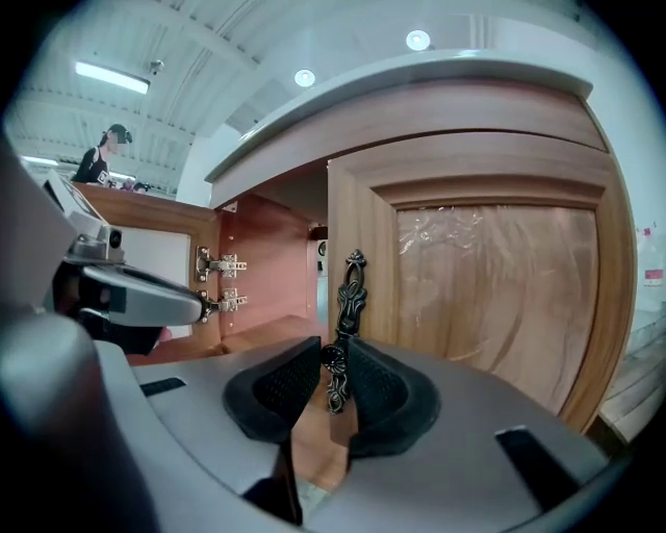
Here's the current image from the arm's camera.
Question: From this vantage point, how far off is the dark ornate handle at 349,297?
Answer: roughly 11.3 cm

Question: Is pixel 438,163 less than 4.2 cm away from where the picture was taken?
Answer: no

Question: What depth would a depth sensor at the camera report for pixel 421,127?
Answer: roughly 9.5 cm

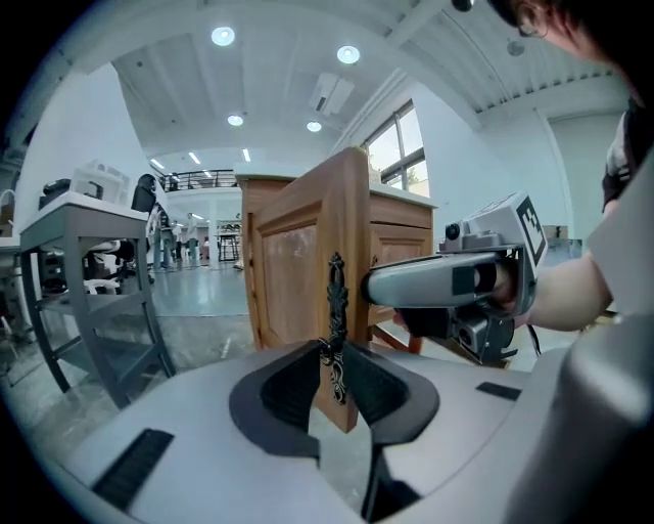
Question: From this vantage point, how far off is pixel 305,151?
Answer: roughly 590.9 cm

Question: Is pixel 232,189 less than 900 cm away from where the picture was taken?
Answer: yes

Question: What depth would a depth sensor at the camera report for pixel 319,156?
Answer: roughly 616.9 cm

